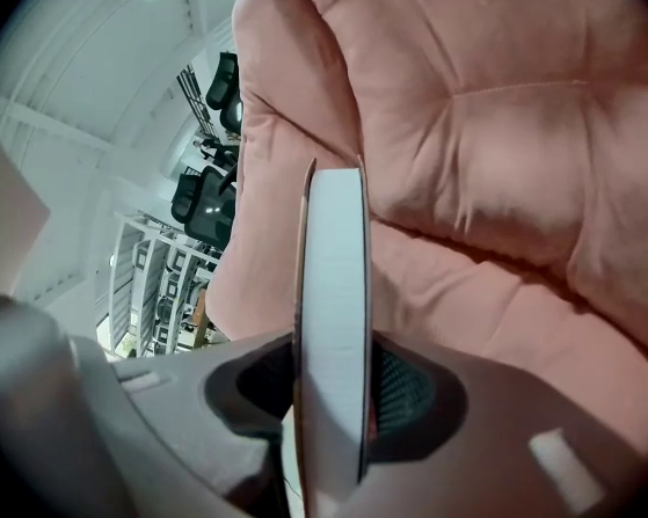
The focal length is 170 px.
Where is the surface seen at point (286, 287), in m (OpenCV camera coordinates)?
(-0.057, 0.045, 0.266)

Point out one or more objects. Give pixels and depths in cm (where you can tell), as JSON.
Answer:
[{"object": "seat", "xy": [523, 179]}, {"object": "book", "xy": [334, 294], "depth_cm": 7.8}]

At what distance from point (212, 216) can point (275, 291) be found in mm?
1179

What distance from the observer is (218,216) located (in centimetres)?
112.7

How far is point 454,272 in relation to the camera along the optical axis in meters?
0.15

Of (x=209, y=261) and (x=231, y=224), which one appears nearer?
(x=231, y=224)

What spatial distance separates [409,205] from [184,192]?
1471 millimetres

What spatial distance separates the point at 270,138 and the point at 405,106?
7.26 inches

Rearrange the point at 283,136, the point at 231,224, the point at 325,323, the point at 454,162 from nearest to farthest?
the point at 325,323 → the point at 454,162 → the point at 283,136 → the point at 231,224

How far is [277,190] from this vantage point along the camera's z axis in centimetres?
22.7

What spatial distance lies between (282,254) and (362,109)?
0.22 meters

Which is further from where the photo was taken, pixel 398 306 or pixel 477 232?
pixel 398 306

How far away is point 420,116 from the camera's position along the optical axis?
115 mm

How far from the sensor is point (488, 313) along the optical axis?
0.12 meters

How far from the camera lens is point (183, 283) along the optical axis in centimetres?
174.0

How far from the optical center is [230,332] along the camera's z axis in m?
0.29

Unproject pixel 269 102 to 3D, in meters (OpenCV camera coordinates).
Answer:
(-0.085, -0.227, 0.196)

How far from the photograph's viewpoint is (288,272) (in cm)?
25.8
